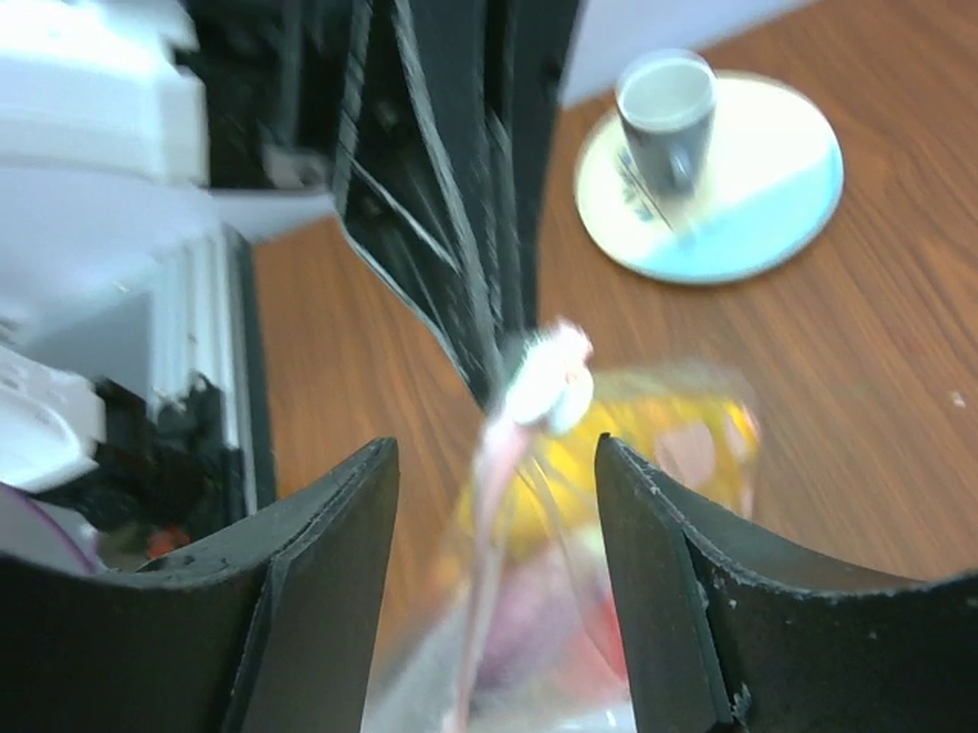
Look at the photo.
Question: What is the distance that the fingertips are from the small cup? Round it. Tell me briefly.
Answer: 40cm, roughly.

